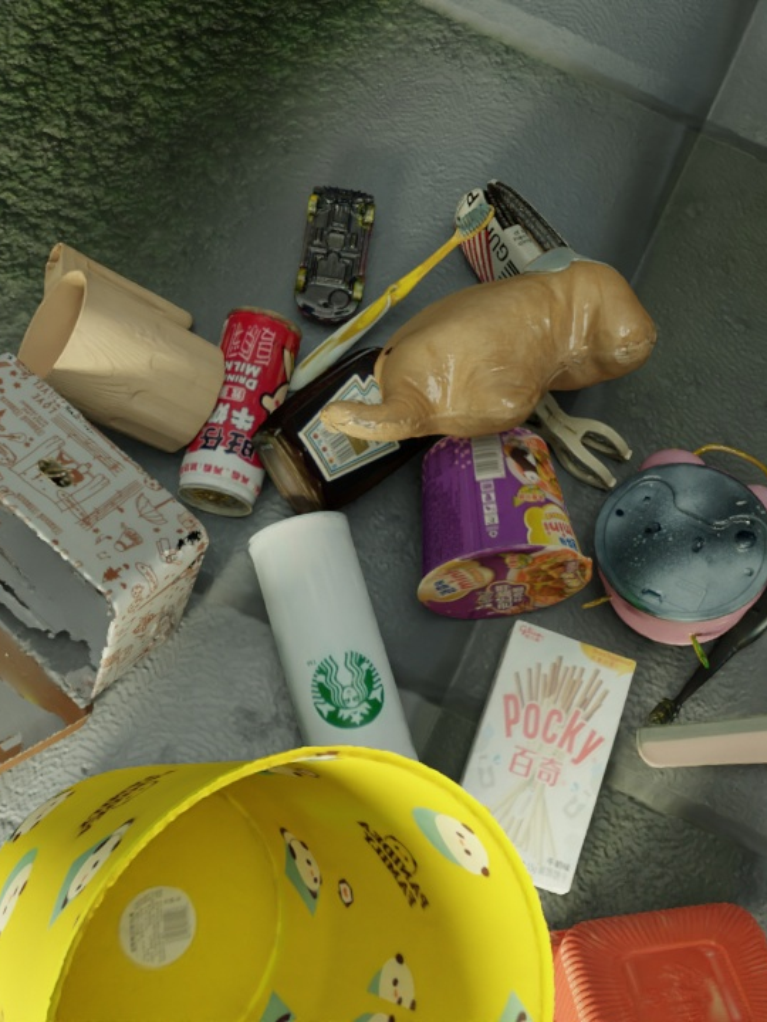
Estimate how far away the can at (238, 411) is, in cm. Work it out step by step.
Edge pixels: (272, 311), (208, 513)
Physical span ≈ 14.1 cm
Apparent span = √((272 - 208)² + (513 - 311)²) = 212 px
Focal length ≈ 1300 px
Distance from the camera = focal length · physical span / apparent span = 1300 · 14.1 / 212 = 86.5 cm
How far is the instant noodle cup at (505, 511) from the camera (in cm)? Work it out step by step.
Edge pixels: (508, 430), (507, 616)
Physical span ≈ 12.1 cm
Apparent span = √((508 - 507)² + (616 - 430)²) = 186 px
Distance from the camera = focal length · physical span / apparent span = 1300 · 12.1 / 186 = 84.6 cm
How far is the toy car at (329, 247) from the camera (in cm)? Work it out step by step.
Edge pixels: (343, 188), (323, 324)
Physical span ≈ 9.8 cm
Apparent span = √((343 - 323)² + (324 - 188)²) = 137 px
Distance from the camera = focal length · physical span / apparent span = 1300 · 9.8 / 137 = 93.0 cm
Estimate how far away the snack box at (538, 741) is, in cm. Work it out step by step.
Edge pixels: (609, 651), (538, 888)
Physical span ≈ 15.9 cm
Apparent span = √((609 - 538)² + (888 - 651)²) = 247 px
Distance from the camera = focal length · physical span / apparent span = 1300 · 15.9 / 247 = 83.7 cm
